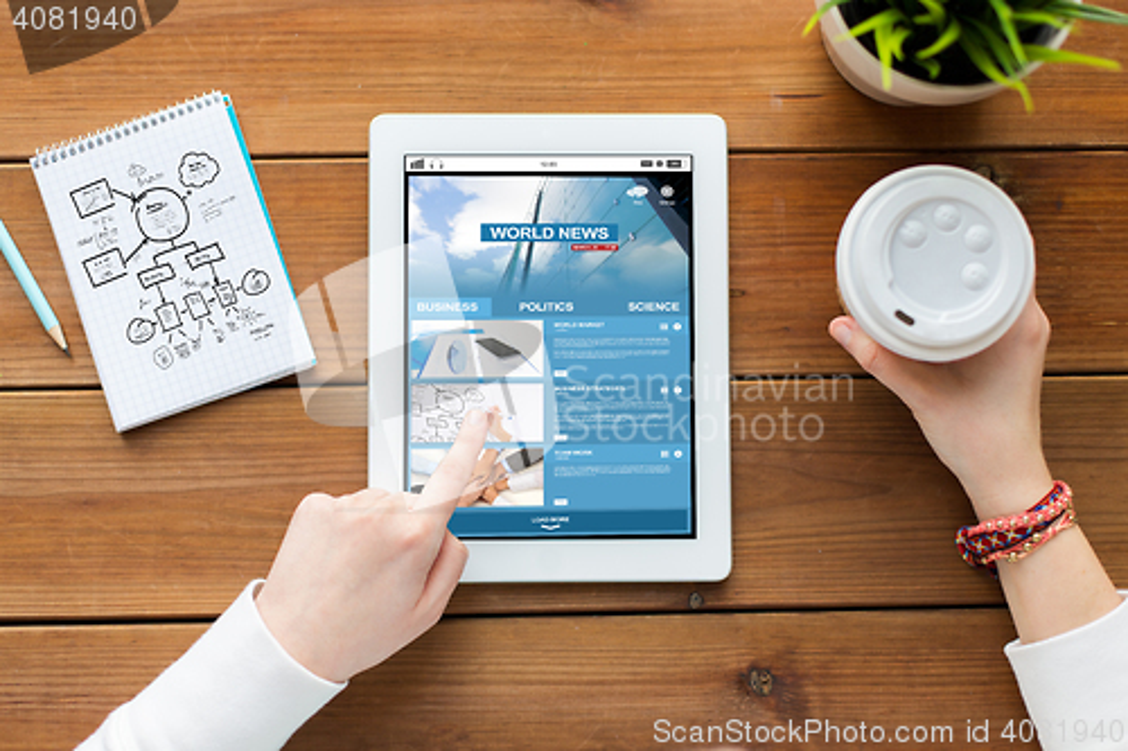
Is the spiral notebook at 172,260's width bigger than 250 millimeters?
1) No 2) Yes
1
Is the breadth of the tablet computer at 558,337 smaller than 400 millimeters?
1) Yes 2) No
1
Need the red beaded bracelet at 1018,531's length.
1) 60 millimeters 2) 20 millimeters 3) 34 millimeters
1
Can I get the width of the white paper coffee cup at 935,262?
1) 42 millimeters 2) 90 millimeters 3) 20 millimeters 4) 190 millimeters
2
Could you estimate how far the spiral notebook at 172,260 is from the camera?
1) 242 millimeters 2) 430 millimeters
2
